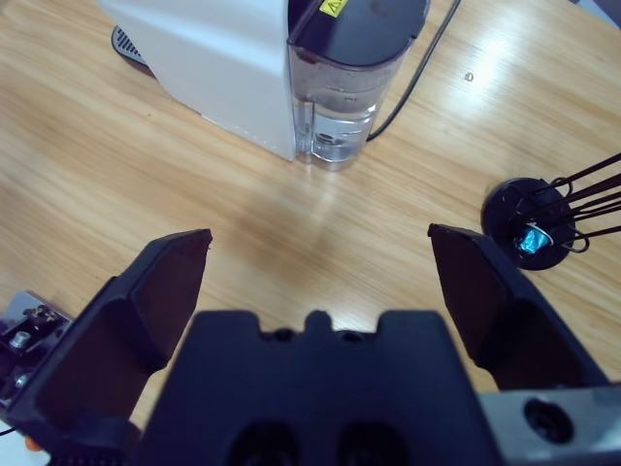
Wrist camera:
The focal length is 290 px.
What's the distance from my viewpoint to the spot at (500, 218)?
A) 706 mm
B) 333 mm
B) 333 mm
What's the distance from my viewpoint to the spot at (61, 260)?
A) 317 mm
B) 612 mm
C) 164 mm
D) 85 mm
A) 317 mm
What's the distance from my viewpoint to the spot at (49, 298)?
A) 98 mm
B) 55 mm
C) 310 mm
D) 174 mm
C) 310 mm
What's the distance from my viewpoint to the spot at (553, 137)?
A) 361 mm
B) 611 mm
A) 361 mm
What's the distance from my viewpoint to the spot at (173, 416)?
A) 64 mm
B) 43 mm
B) 43 mm
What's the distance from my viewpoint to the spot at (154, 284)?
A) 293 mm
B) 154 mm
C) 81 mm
C) 81 mm
